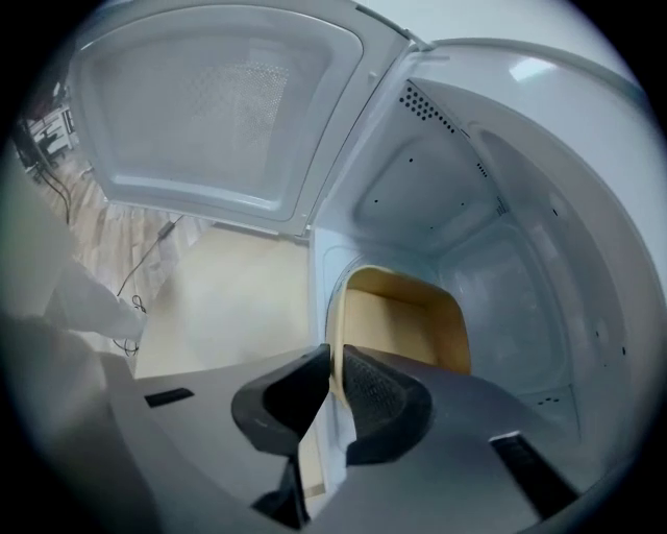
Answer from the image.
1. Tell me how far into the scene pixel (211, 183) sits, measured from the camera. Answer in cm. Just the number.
14.1
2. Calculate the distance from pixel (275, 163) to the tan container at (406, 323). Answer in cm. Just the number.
21.6
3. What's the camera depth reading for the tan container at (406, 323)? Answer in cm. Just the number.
15.7
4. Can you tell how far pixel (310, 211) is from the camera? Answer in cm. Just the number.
18.1
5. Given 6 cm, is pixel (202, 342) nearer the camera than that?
no
